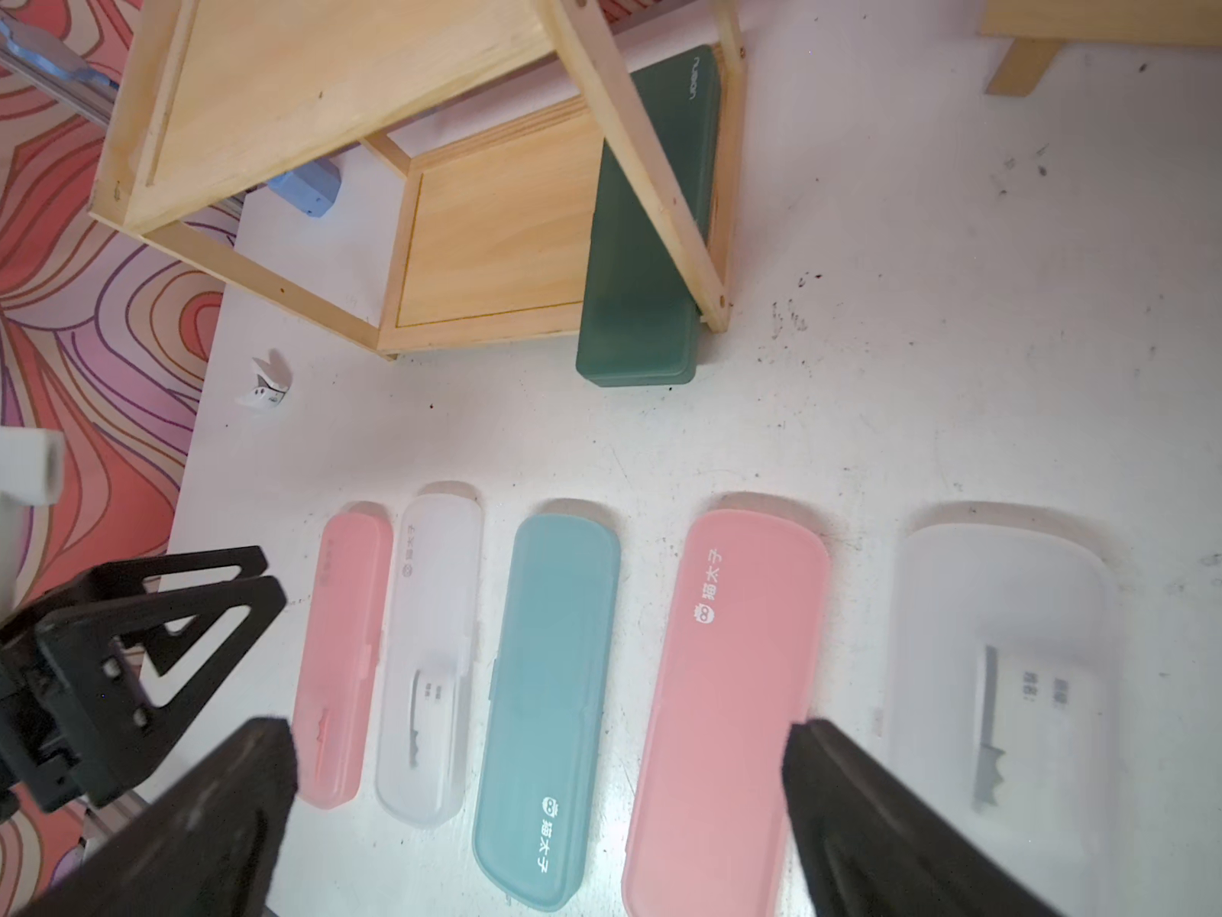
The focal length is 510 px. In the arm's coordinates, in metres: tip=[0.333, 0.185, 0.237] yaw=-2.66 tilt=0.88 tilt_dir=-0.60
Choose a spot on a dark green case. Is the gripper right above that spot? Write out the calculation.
Dark green case: pixel (641, 313)
Going straight down, the gripper lands at: (744, 666)
Offset right in the image ≈ -0.036 m
Offset up in the image ≈ 0.186 m
Image right, in the arm's axes = (cos(yaw), sin(yaw)) = (cos(-2.66), sin(-2.66)) = (-0.886, -0.463)
Image up, in the arm's axes = (-sin(yaw), cos(yaw)) = (0.463, -0.886)
Move = offset right × image right + offset up × image up = -0.036 × (-0.886, -0.463) + 0.186 × (0.463, -0.886) = (0.118, -0.148) m
Goal = tip + move = (0.333, 0.185) + (0.118, -0.148) = (0.451, 0.037) m
Distance to move = √(0.118² + (-0.148)²) = 0.189 m
Lined up (within 0.02 m)? 0.189 ≥ 0.02, so no
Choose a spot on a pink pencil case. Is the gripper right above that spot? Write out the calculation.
Pink pencil case: pixel (350, 584)
Going straight down, the gripper lands at: (744, 666)
Offset right in the image ≈ -0.320 m
Offset up in the image ≈ 0.046 m
Image right, in the arm's axes = (cos(yaw), sin(yaw)) = (cos(-2.66), sin(-2.66)) = (-0.886, -0.463)
Image up, in the arm's axes = (-sin(yaw), cos(yaw)) = (0.463, -0.886)
Move = offset right × image right + offset up × image up = -0.320 × (-0.886, -0.463) + 0.046 × (0.463, -0.886) = (0.305, 0.107) m
Goal = tip + move = (0.333, 0.185) + (0.305, 0.107) = (0.638, 0.292) m
Distance to move = √(0.305² + 0.107²) = 0.323 m
Lined up (within 0.02 m)? 0.323 ≥ 0.02, so no
